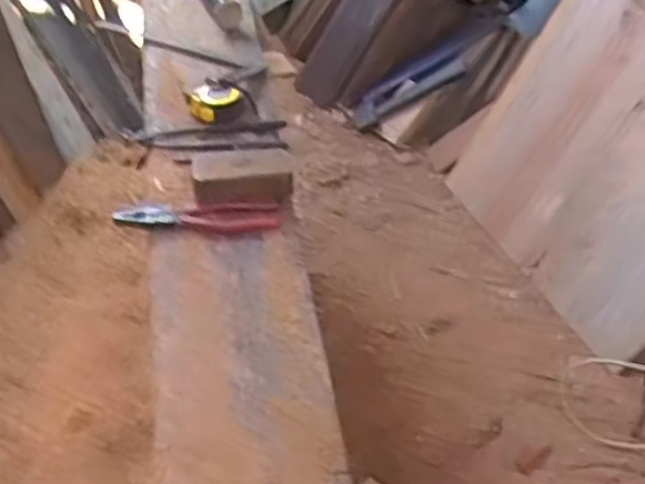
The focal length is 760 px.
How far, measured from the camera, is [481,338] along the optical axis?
1.632 m

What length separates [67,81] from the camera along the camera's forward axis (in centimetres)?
162.0

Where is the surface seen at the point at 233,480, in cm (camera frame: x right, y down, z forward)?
(-8.1, 21.7, 70.3)

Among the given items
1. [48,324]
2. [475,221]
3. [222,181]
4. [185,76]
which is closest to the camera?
[222,181]

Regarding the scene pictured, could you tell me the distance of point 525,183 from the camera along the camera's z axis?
1.730m

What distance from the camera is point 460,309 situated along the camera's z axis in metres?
1.682

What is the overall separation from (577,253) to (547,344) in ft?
0.715

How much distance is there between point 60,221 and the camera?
4.957 feet

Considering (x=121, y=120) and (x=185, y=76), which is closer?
(x=185, y=76)

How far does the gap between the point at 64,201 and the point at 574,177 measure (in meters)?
1.072

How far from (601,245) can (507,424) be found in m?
0.462

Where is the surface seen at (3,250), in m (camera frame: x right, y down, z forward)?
(-0.565, 0.015, 1.391)

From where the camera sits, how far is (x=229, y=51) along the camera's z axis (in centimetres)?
119.3

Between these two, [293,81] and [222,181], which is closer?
[222,181]

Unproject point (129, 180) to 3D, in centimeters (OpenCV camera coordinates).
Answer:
(-40.0, -12.8, 161.2)

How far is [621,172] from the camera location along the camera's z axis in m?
1.609

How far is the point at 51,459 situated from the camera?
108.1 cm

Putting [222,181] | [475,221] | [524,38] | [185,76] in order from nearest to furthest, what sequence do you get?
[222,181], [185,76], [475,221], [524,38]

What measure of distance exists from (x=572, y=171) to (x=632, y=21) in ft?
1.093

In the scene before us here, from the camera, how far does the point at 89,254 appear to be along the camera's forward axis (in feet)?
4.868

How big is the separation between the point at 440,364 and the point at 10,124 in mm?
946

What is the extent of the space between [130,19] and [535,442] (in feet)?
3.965
